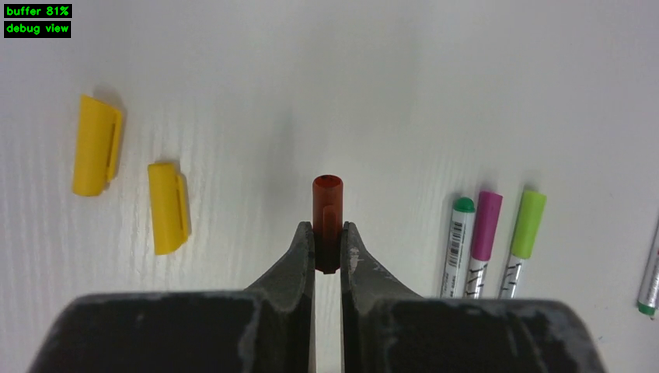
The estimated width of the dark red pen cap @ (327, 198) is 0.4 inches.
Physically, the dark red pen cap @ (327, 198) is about 1.5 inches in length.
